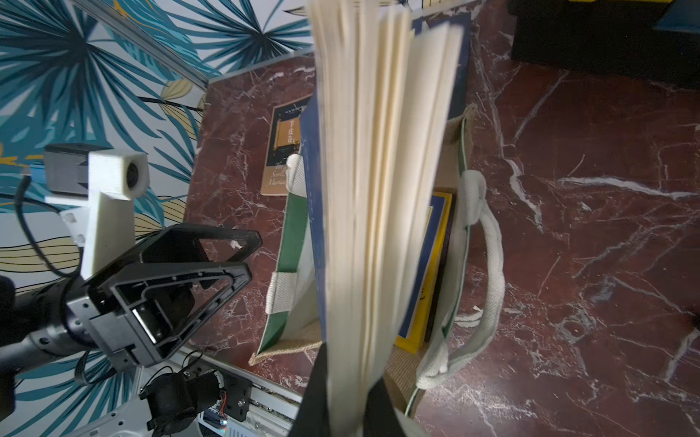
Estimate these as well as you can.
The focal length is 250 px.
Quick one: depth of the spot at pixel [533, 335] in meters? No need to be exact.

0.34 meters.

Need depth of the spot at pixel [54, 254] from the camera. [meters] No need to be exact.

0.54 meters.

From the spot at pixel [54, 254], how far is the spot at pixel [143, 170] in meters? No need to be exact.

0.60 meters.

